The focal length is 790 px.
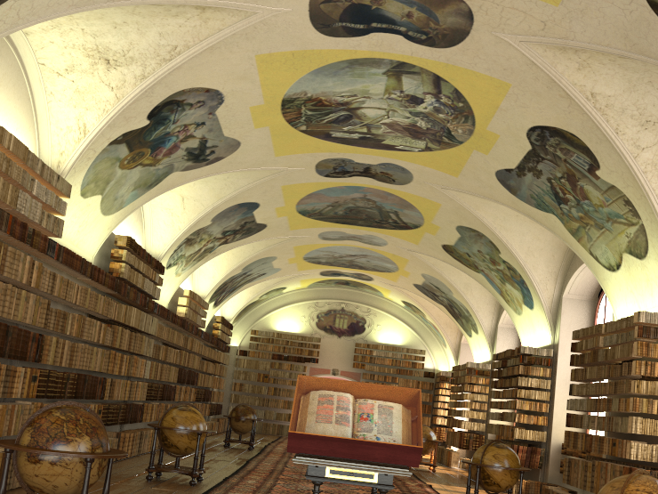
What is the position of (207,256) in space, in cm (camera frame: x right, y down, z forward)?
(-381, 31, 2477)

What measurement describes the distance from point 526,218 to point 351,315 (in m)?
19.8

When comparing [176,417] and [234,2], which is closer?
[234,2]

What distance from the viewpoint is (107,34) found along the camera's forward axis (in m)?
12.1

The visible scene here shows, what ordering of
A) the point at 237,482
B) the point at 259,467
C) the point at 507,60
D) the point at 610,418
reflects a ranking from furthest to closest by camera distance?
1. the point at 259,467
2. the point at 237,482
3. the point at 610,418
4. the point at 507,60

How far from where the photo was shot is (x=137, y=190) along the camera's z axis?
1653cm

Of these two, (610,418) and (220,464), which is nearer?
(610,418)

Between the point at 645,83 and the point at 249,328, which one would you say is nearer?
the point at 645,83

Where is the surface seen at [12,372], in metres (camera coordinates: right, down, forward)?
(-4.67, 1.85, 11.55)

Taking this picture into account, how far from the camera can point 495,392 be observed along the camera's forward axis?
23.1m

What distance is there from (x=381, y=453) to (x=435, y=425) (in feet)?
103

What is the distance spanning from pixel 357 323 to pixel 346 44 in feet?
87.1

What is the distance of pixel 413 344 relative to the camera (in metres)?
38.4

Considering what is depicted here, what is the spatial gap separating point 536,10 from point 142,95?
6.34 metres

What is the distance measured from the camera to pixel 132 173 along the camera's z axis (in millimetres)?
15620

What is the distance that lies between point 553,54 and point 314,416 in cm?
713

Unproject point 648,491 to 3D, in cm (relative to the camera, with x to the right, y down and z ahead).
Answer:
(309, 236, 749)

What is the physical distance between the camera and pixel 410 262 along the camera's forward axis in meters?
28.8

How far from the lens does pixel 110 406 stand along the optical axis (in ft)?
55.6

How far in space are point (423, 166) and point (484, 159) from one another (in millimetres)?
2053

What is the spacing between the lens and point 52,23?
38.4 ft

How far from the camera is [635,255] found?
14697 millimetres

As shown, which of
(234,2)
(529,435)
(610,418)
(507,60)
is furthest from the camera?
(529,435)
